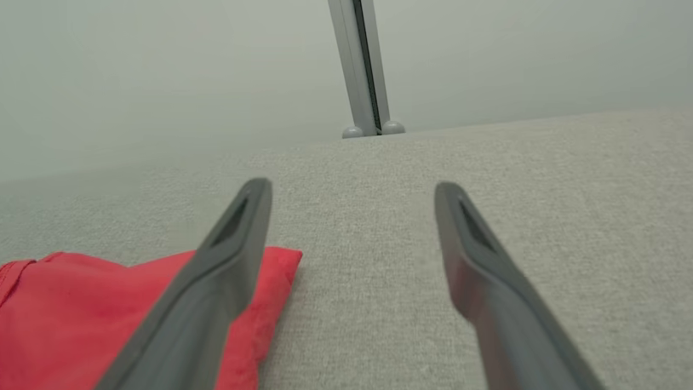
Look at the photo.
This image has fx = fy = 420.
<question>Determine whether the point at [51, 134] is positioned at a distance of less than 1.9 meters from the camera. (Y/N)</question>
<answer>Y</answer>
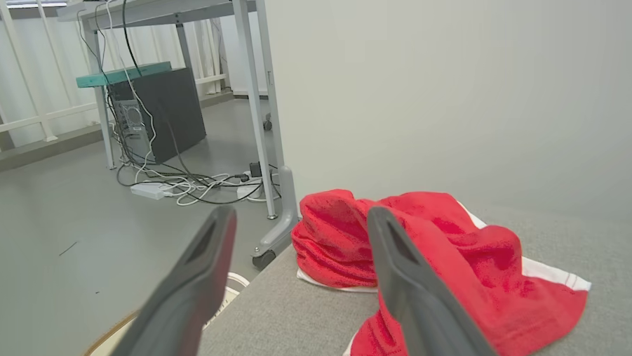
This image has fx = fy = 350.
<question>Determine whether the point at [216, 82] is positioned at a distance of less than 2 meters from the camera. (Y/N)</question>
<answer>N</answer>
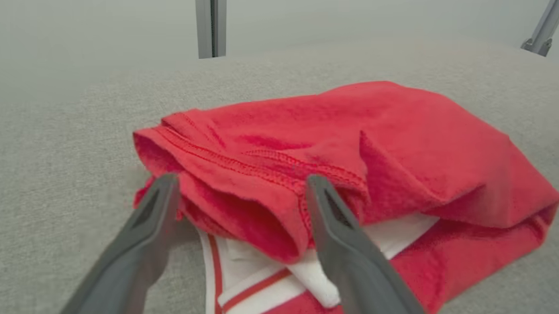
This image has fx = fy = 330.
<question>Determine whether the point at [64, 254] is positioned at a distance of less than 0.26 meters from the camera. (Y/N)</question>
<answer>Y</answer>
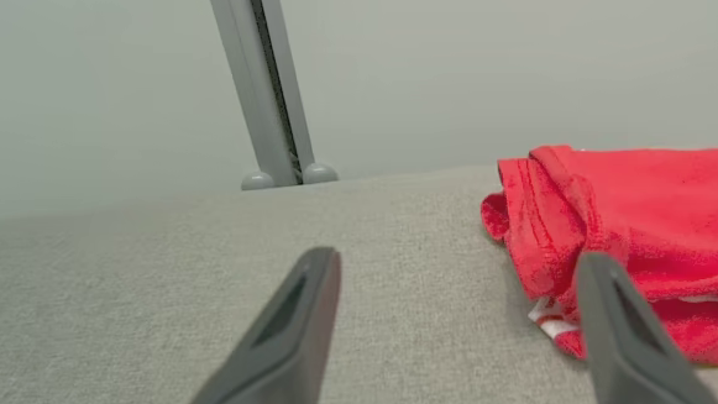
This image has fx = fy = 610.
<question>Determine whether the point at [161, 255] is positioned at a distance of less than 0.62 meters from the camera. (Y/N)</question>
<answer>Y</answer>
